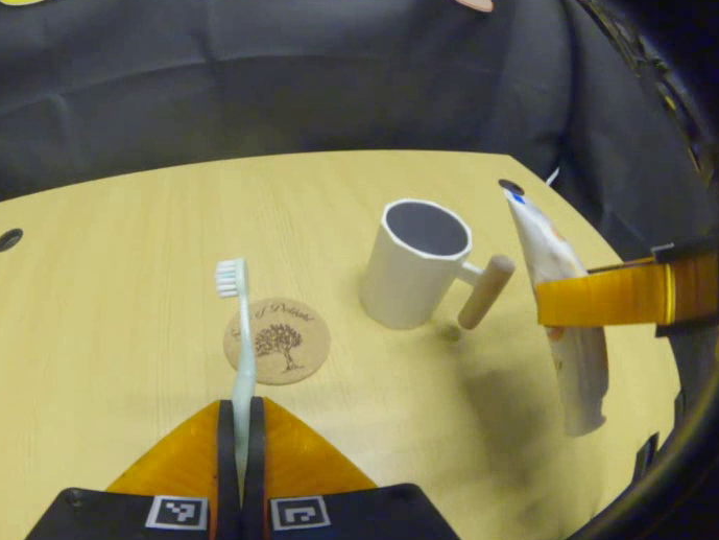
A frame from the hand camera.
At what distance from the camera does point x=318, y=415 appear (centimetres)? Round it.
Somewhere near 24 cm.
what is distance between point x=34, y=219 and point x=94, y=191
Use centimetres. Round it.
About 12 cm, straight-line.
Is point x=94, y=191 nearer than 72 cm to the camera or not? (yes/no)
Yes.
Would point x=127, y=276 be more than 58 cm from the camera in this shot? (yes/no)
No.
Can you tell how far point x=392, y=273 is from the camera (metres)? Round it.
Somewhere near 0.28 m.
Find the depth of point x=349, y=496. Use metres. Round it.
The camera is 0.07 m from point x=349, y=496.
